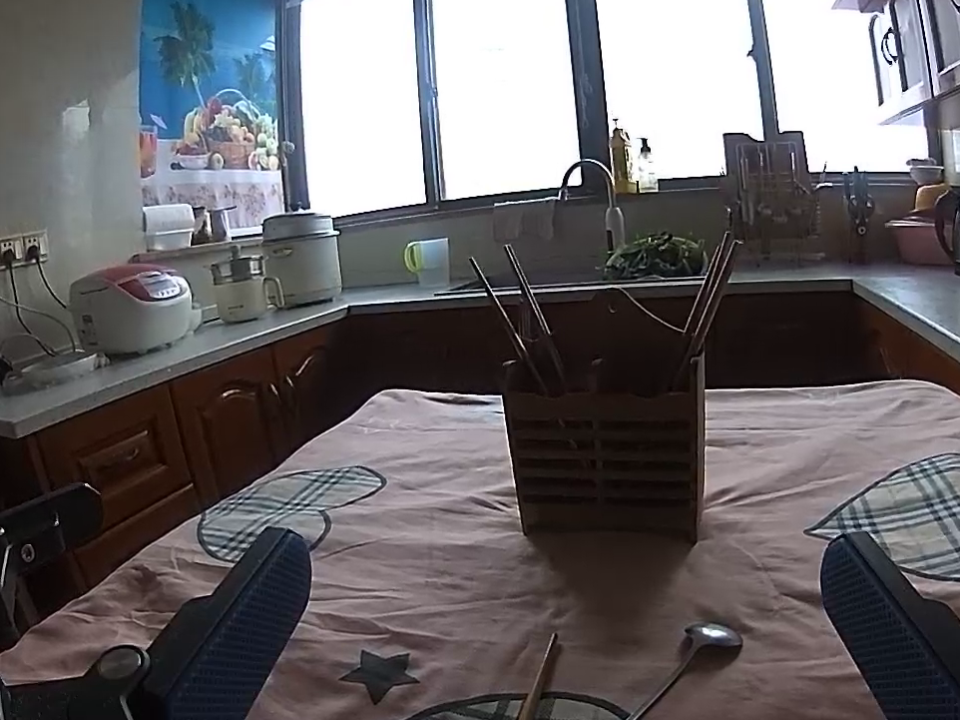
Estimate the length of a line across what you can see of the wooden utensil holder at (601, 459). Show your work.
True size ≈ 14.5 cm
Edge pixels: (514, 476), (703, 448)
Apparent size = sqrt((703 - 514)^2 + (476 - 448)^2) = 191 px
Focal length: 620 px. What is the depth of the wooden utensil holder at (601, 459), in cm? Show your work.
Distance from the camera = focal length * true size / apparent size = 620 * 14.5 / 191 = 47.1 cm
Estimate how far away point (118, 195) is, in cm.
143.7
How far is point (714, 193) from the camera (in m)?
1.962
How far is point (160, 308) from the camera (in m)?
1.223
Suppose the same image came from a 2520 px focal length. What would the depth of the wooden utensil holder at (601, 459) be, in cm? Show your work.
Distance from the camera = focal length * true size / apparent size = 2520 * 14.5 / 191 = 191.3 cm
